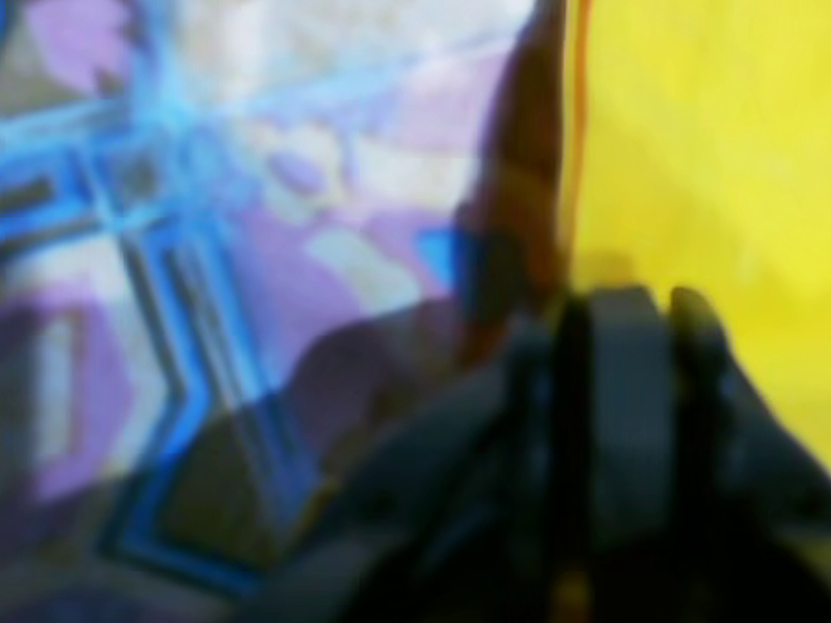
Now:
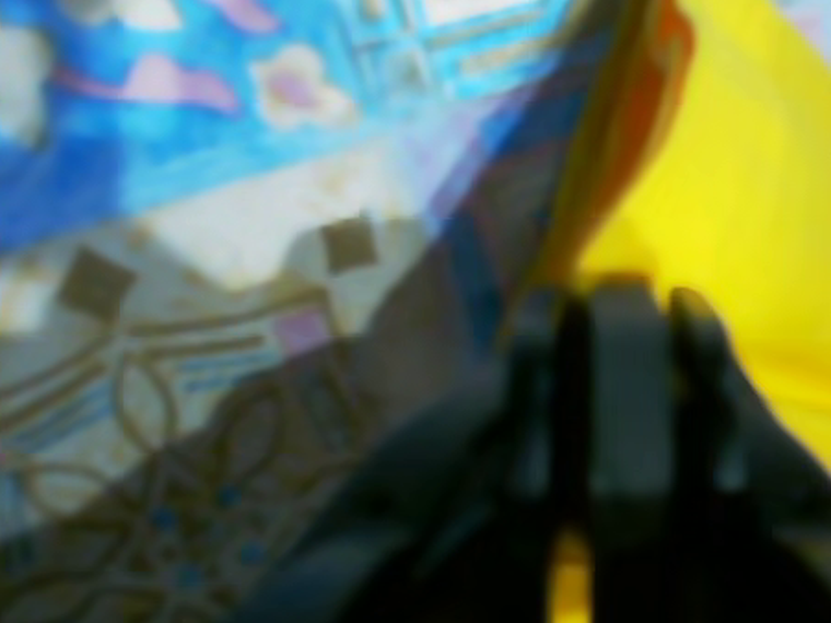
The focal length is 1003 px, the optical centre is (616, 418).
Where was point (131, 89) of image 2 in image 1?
out of view
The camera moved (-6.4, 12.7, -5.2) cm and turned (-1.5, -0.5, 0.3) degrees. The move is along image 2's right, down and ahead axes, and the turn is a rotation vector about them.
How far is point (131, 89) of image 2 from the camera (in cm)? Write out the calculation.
Match in image 1: out of view, so can't triangulate
Depth by eye ~ 13.5 cm
